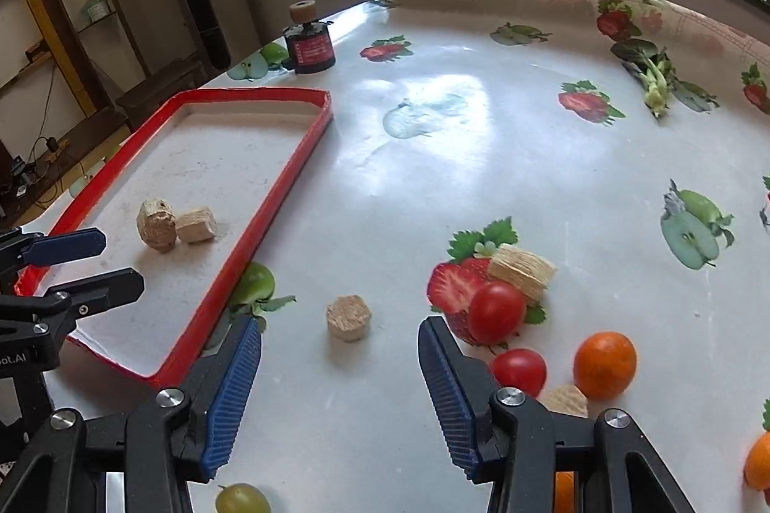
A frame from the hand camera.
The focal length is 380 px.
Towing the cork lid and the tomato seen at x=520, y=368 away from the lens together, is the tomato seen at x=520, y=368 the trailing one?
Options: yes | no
yes

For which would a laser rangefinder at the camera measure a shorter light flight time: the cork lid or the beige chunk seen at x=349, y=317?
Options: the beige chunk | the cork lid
the beige chunk

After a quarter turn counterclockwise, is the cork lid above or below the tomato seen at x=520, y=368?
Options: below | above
below

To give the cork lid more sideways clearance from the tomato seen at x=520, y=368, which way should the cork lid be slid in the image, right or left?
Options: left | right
left

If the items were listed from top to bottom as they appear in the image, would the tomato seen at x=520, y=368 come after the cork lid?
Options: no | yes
yes

